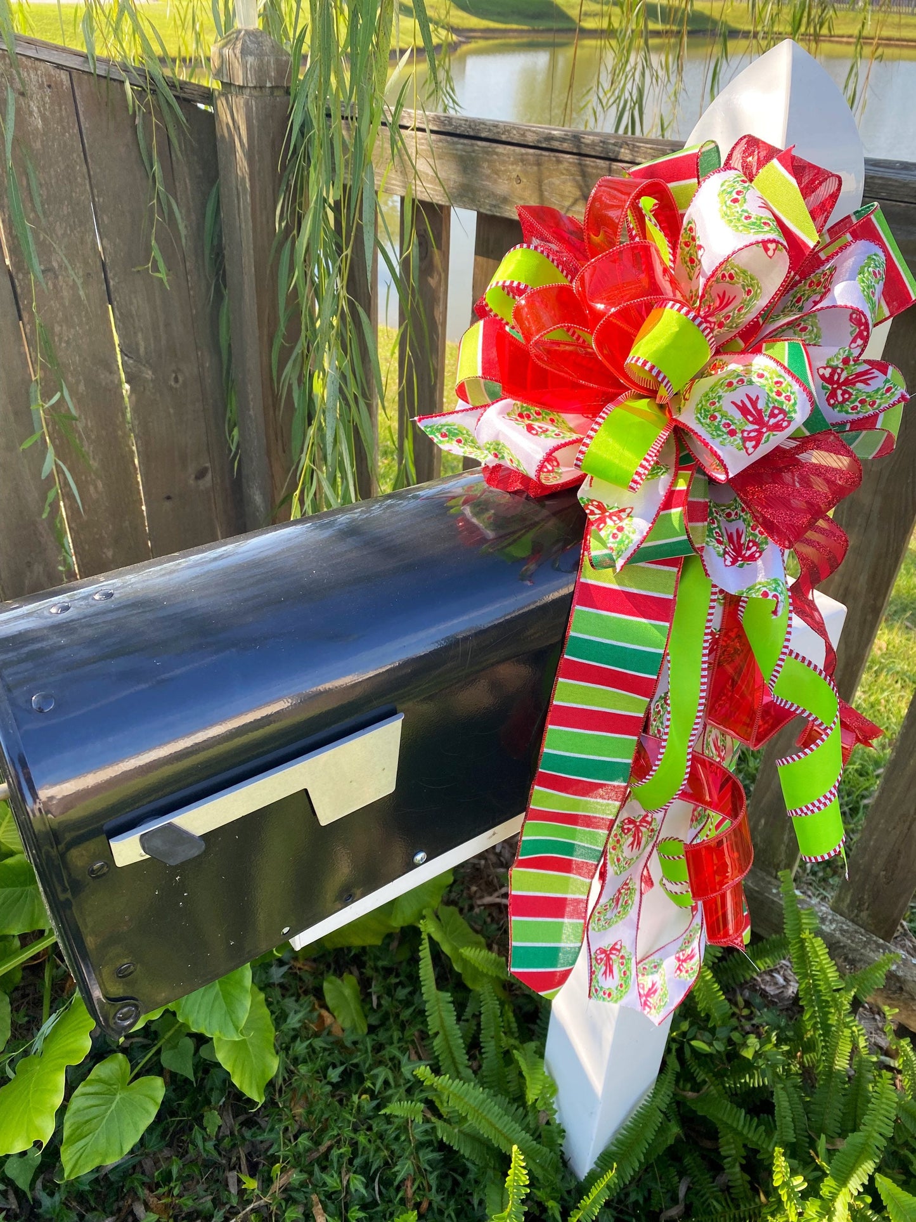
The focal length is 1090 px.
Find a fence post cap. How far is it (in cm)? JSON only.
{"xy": [250, 60], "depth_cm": 119.7}
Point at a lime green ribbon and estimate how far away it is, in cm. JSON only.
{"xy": [822, 711], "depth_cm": 75.0}
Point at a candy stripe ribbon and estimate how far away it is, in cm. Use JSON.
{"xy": [587, 756], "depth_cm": 73.0}
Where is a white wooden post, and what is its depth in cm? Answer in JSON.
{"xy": [623, 1035], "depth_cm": 96.6}
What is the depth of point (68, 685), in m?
0.599
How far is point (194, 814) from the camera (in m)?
0.616
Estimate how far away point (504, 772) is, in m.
0.773
